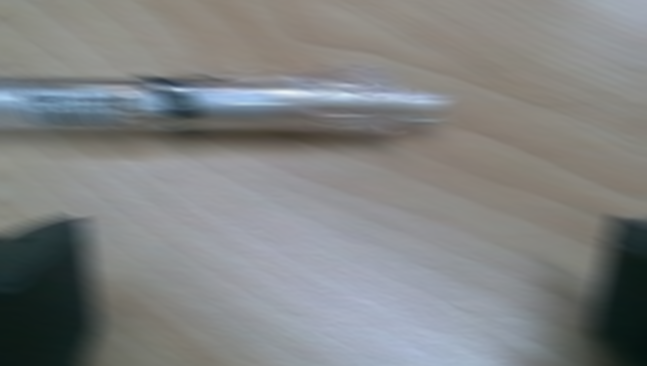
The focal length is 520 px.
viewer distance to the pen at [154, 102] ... 10.8 cm.
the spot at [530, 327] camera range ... 9.8 cm.
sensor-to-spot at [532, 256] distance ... 10.5 cm.
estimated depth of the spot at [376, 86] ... 11.5 cm.
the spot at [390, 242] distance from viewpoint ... 10.5 cm.
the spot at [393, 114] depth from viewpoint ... 11.2 cm.
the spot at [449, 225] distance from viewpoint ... 10.7 cm.
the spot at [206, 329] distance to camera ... 9.4 cm.
